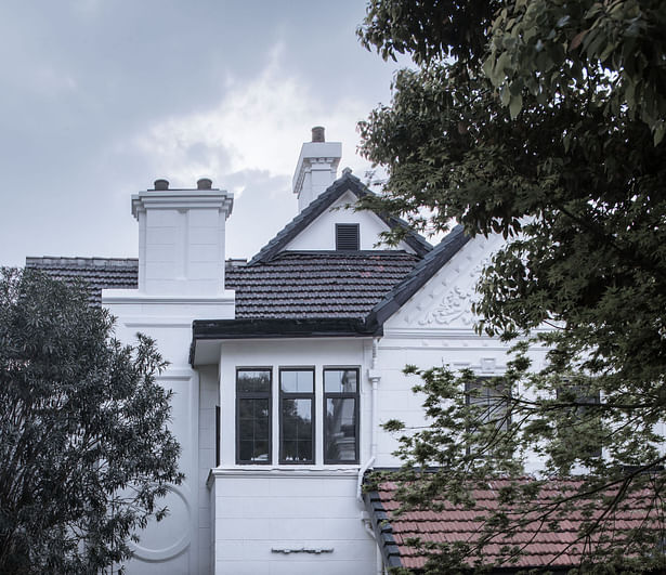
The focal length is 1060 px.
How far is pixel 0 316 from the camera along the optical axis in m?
14.8

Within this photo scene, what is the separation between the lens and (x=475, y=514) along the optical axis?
15797 millimetres

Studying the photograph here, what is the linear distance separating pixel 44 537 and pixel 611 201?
9.12 metres

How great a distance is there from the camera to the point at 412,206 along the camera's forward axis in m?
9.38

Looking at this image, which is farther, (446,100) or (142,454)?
(142,454)

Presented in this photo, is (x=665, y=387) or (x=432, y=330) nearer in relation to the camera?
(x=665, y=387)

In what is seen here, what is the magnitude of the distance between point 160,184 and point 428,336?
5856 mm

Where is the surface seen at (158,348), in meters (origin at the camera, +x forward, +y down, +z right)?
(18.53, 1.06, -3.05)

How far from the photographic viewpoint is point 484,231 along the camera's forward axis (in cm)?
902

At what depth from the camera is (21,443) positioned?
48.2 feet

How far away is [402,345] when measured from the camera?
17344mm

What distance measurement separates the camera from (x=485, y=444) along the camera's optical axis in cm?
995

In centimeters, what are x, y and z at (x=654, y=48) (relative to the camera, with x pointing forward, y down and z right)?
(503, -113, 152)

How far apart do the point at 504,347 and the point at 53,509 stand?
7530mm

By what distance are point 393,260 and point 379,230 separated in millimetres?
665

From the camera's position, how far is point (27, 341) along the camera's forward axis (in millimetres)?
14734

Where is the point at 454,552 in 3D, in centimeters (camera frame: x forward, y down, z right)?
(930, 233, 106)

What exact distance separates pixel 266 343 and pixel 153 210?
12.1 feet

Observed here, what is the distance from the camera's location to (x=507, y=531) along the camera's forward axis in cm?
920

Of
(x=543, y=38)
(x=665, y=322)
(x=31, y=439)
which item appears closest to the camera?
(x=543, y=38)

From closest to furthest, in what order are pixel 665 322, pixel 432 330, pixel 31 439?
pixel 665 322 → pixel 31 439 → pixel 432 330

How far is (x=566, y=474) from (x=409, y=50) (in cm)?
417

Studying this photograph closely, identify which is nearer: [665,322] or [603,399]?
[665,322]
